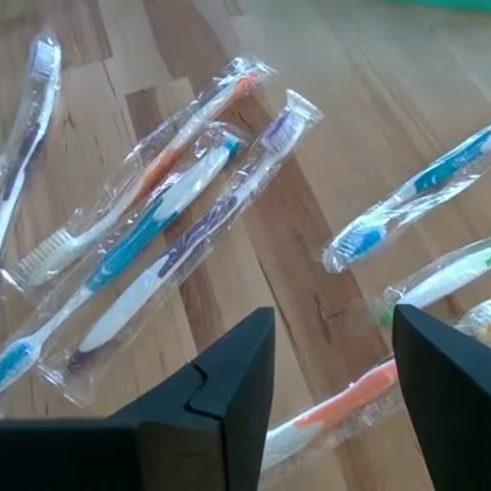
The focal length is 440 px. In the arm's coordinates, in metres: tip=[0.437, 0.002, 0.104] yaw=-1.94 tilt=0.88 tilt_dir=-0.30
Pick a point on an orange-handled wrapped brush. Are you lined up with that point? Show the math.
Orange-handled wrapped brush: pixel (330, 401)
Where the gripper would land if lowered straight down: (340, 399)
Error right in the picture ≈ -0.004 m
Error up in the picture ≈ -0.001 m
Picture right, in the arm's axes = (cos(yaw), sin(yaw)) = (cos(-1.94), sin(-1.94)) = (-0.361, -0.933)
Picture up, in the arm's axes = (-sin(yaw), cos(yaw)) = (0.933, -0.361)
Move = error right × picture right + error up × picture up = -0.004 × (-0.361, -0.933) + (-0.001) × (0.933, -0.361) = (0.001, 0.004) m
Goal = tip + move = (0.437, 0.002) + (0.001, 0.004) = (0.438, 0.006) m
Distance to move = √(0.001² + 0.004²) = 0.004 m
Lined up (within 0.02 m)? 0.004 < 0.02, so yes
